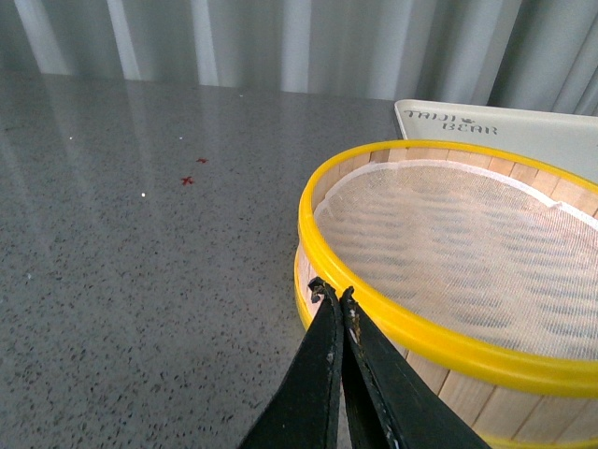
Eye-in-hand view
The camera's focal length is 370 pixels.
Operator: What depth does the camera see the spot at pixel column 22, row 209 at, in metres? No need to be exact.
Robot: 0.32 m
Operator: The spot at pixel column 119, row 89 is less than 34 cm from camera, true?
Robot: Nope
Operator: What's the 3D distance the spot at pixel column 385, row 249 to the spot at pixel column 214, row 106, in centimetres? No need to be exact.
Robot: 44 cm
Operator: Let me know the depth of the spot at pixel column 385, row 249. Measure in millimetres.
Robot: 248 mm
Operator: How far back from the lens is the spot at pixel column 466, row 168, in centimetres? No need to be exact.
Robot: 31 cm
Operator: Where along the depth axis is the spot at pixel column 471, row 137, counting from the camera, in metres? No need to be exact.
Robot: 0.51 m
